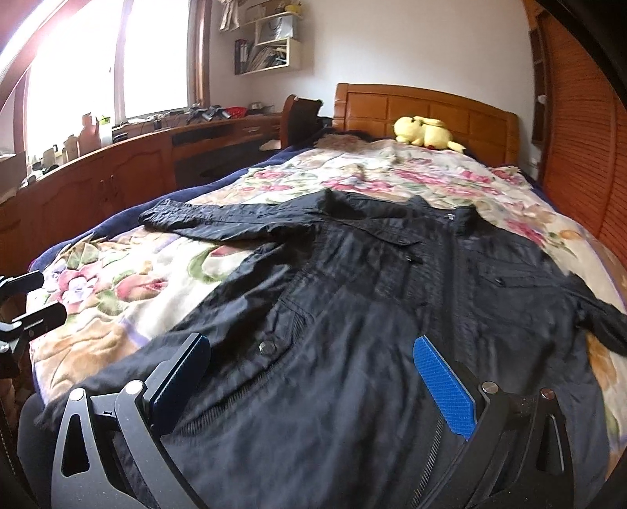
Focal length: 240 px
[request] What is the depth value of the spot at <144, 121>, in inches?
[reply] 40.1 inches
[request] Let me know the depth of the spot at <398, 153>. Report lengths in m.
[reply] 1.182 meters
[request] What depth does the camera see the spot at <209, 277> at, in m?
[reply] 0.315 meters
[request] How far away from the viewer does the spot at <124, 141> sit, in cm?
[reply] 72.4 centimeters
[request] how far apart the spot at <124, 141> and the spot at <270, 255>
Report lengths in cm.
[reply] 105.5 centimeters
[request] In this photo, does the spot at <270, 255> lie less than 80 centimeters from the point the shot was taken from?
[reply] Yes
